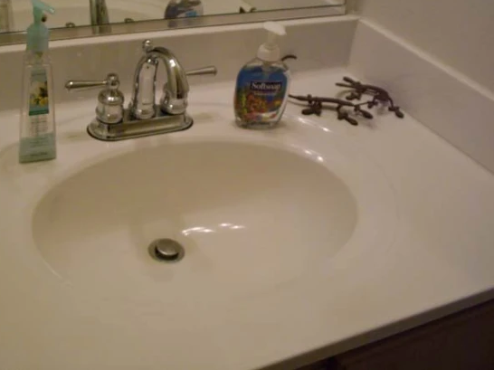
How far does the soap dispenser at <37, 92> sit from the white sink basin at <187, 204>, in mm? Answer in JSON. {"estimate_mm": 259}
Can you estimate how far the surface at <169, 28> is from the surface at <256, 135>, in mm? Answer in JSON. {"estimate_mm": 189}
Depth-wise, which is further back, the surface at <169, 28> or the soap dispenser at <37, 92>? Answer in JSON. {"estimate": "surface at <169, 28>"}
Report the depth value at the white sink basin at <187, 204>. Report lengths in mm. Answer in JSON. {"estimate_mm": 1188}
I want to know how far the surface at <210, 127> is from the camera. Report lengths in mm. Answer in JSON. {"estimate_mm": 1195}
